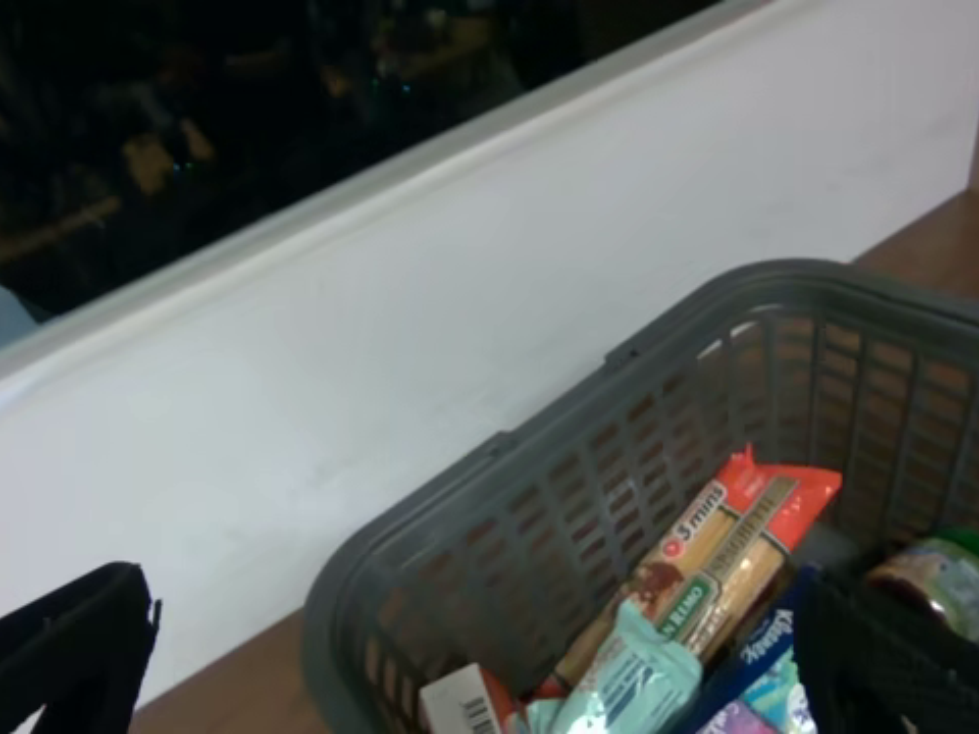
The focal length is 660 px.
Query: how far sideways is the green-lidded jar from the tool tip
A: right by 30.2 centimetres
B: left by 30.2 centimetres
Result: A: right by 30.2 centimetres
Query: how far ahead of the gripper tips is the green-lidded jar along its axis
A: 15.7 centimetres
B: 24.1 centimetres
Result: B: 24.1 centimetres
